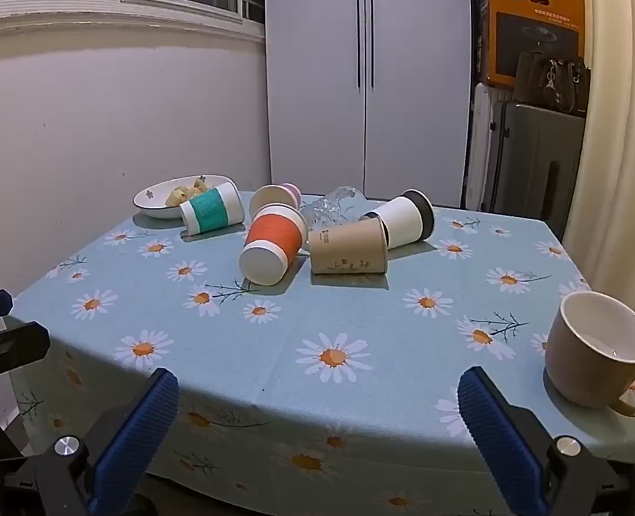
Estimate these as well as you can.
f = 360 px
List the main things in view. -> Paper cups, a bowl, a mug, a floral tablecloth, a cabinet, a suitcase, a handbag, a curtain
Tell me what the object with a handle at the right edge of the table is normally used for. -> It is a mug, normally used for drinking hot drinks such as coffee or tea.
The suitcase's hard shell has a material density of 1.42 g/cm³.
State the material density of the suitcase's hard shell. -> 1.42 g/cm³
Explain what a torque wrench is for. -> A torque wrench is used to tighten a nut or bolt to a specific torque.
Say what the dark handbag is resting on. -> The dark handbag is resting on top of a grey suitcase.
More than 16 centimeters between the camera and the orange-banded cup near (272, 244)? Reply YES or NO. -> YES.
